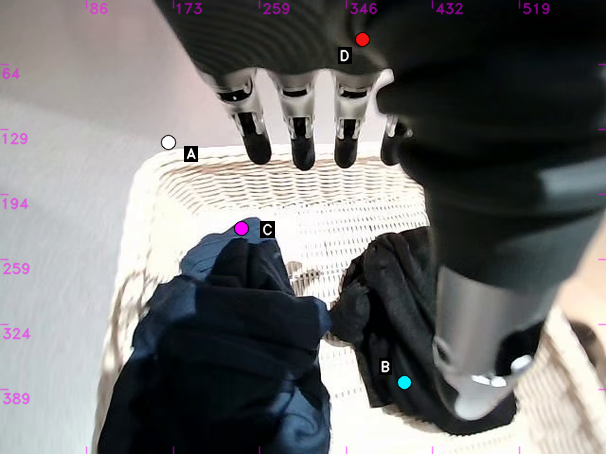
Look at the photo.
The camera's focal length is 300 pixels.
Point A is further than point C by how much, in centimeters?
16.7
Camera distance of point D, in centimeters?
5.7
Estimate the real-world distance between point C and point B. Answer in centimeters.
18.2
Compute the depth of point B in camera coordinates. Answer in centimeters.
23.4
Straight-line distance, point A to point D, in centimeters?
43.3
